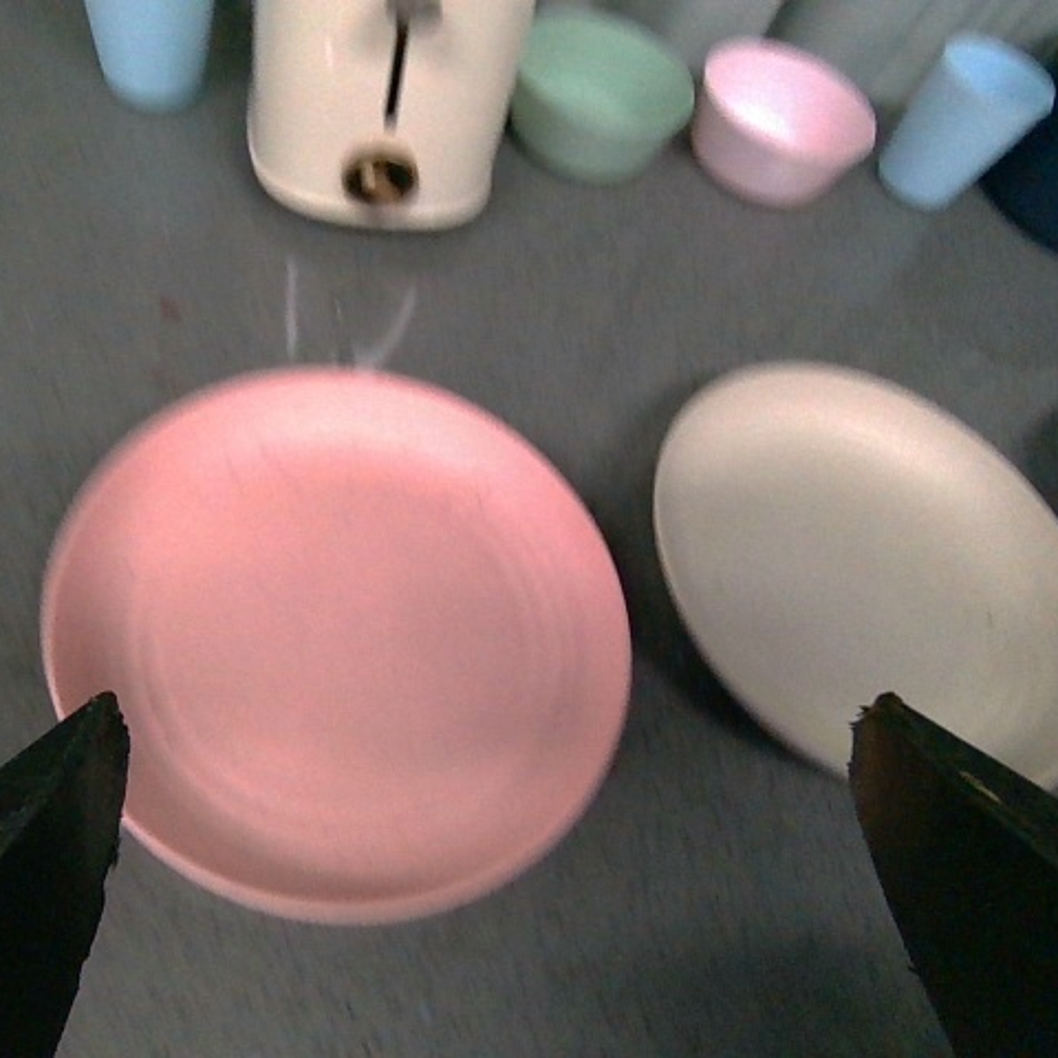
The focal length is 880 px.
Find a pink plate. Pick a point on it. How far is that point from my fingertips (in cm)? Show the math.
Where the fingertips would meet: pixel (484, 727), depth ≈ 10.2 cm
Pink plate: pixel (342, 596), depth ≈ 36.8 cm
Forward = object depth - fingertip depth = 36.8 - 10.2 = 26.6 cm
Right of the fingertips ≈ -3.6 cm
Down from the fingertips ≈ 0.1 cm
Straight-line distance = √(forward² + right² + down²) = √(26.6² + (-3.6)² + 0.1²) = 26.8 cm
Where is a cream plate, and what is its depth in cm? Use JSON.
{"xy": [856, 552], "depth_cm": 42.6}
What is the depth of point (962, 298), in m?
0.562
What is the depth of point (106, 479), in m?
0.347
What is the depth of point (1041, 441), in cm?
50.1
